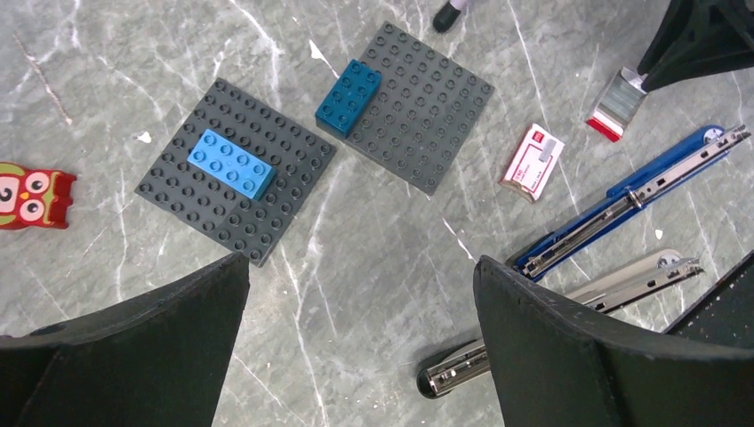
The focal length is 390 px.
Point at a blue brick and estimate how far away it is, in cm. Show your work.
Location: (230, 162)
Opposite edges: (197, 144), (267, 186)
Size in pixels = √((267 − 197)² + (186 − 144)²) = 82 px
Actual size ≈ 6.8 cm
Depth = focal length × actual size / size in pixels = 390 × 6.8 / 82 = 32.3 cm
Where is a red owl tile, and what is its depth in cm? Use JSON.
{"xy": [35, 197], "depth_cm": 31.3}
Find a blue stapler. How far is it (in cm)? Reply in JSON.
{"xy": [622, 209], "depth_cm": 35.6}
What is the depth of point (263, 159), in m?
0.346
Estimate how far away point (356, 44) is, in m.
0.380
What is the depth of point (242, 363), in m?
0.327
